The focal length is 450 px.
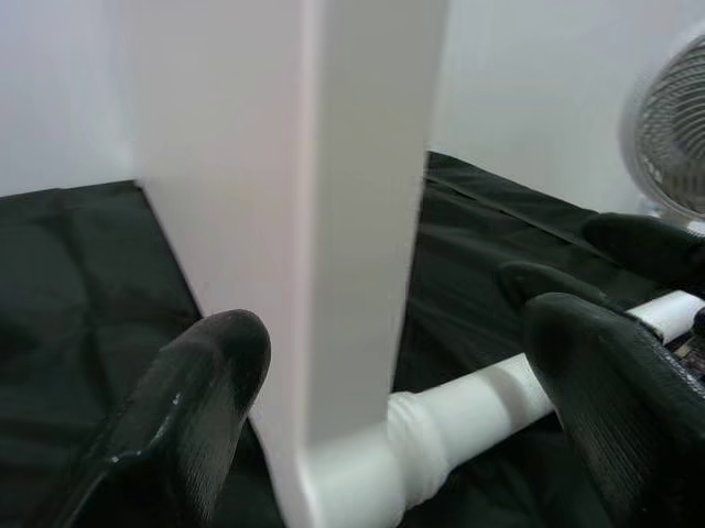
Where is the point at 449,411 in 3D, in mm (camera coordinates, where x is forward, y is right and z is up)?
(196, 40, -65)

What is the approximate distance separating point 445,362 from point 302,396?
156 millimetres

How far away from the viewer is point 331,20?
0.305 feet

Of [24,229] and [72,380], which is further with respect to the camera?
[24,229]

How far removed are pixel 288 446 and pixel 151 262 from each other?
248 millimetres

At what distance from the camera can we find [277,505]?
0.191 m

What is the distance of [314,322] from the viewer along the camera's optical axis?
0.127 meters

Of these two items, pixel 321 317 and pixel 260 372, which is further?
pixel 321 317

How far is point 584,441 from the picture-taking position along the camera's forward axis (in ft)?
0.259

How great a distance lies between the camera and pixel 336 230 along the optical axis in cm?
11.5

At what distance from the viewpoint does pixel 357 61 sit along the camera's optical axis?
9.8 centimetres

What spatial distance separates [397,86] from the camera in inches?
4.08

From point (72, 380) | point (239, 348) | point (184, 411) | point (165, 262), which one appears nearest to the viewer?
point (184, 411)

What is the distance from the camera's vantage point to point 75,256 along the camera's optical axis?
351mm

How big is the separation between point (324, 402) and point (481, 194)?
0.484 m

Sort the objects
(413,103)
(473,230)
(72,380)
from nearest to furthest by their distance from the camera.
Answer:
1. (413,103)
2. (72,380)
3. (473,230)

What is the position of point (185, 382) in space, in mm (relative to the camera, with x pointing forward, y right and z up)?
(66, -26, -18)

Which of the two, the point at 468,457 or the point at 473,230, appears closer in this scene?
the point at 468,457

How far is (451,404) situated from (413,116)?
13.6cm

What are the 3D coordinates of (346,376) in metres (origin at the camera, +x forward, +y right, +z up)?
(0.142, -0.004, -0.036)

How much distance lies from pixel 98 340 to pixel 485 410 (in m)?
0.228

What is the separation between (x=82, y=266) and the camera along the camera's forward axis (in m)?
0.342
